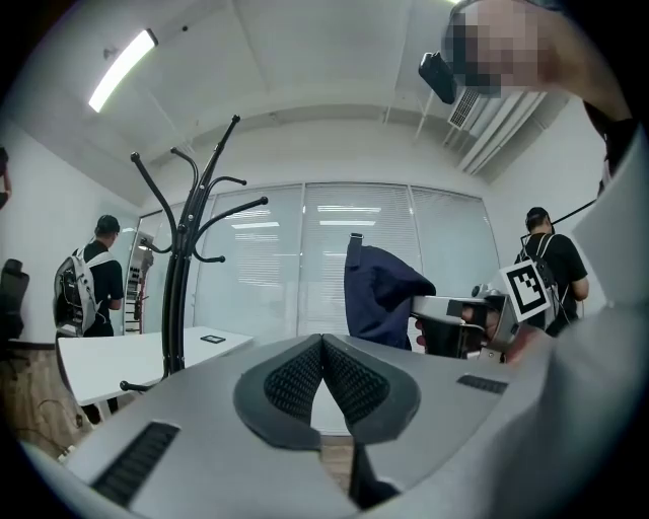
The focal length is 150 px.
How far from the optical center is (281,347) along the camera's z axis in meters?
0.083

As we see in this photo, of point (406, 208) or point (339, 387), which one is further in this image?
point (406, 208)

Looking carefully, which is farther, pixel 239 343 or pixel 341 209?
pixel 341 209

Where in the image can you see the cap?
[380,295]

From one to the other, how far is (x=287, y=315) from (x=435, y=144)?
2746mm

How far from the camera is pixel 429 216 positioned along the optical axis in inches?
52.10

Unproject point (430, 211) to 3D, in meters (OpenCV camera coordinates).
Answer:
(1.076, -0.489, 1.334)

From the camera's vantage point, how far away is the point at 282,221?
1.396 meters

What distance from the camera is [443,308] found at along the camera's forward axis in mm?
146

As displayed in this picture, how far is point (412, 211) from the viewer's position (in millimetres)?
1338

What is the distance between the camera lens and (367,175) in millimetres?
1433

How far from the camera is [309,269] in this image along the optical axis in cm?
128.0

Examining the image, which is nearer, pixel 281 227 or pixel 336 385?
pixel 336 385

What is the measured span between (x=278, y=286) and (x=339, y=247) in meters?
0.619

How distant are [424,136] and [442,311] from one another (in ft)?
8.423

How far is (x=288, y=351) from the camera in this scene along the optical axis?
0.078m

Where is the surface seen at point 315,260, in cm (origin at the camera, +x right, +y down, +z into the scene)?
(-7.1, 0.5, 129.3)

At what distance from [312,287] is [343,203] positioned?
0.822m
